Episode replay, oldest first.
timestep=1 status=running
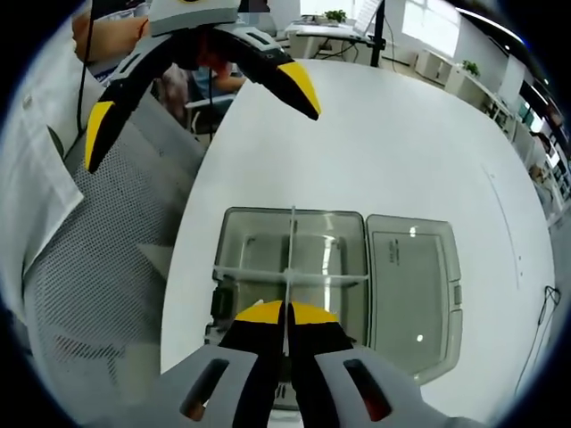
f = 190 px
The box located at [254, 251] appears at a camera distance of 184mm.
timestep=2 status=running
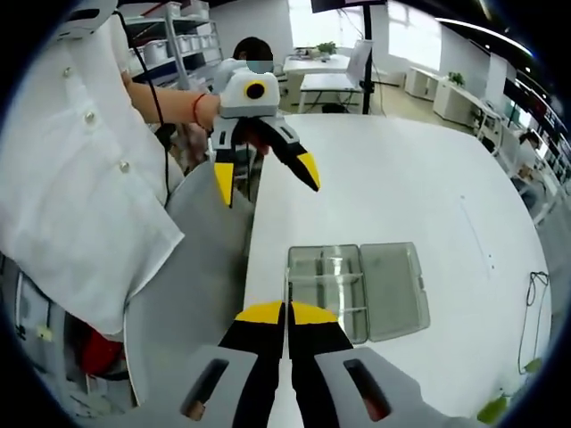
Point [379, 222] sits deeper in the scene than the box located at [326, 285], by 61mm.
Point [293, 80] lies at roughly 2518mm from the camera.
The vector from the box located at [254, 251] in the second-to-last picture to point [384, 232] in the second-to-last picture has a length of 125mm.
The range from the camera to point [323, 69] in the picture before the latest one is 412mm.
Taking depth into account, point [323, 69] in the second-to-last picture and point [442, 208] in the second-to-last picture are 483mm apart.
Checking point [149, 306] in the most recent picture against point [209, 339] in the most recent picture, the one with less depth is point [149, 306] in the most recent picture.
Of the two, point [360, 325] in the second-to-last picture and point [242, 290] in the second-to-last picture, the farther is point [242, 290] in the second-to-last picture.
